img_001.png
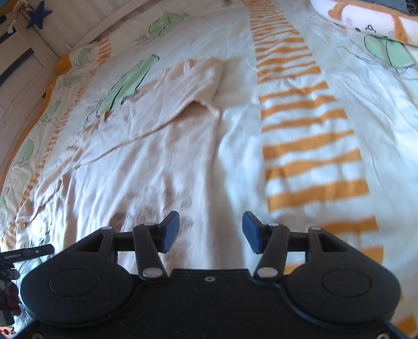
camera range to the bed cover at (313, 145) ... 0.167 metres
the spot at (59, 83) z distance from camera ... 0.811 metres
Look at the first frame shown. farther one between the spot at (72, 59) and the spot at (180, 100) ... The spot at (72, 59)
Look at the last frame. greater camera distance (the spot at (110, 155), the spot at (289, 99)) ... The spot at (110, 155)
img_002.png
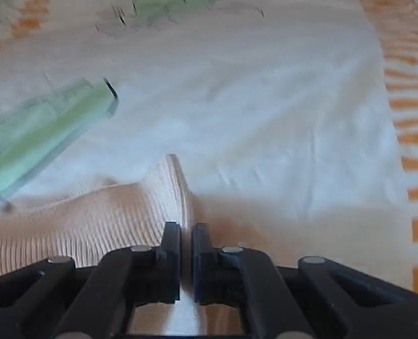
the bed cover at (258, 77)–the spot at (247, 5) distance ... 0.303 metres
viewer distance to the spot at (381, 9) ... 0.490 metres
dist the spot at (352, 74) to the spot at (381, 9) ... 0.258 metres
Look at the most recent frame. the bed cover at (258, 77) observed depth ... 0.356 metres
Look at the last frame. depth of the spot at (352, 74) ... 0.326 metres
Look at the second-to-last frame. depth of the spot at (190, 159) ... 0.221 metres
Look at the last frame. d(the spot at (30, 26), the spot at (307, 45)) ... 0.770 metres
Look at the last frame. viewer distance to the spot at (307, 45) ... 0.405 metres
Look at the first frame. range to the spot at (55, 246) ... 0.254 metres
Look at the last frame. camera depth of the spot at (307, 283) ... 0.083 metres
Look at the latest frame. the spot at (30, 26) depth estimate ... 0.854 metres
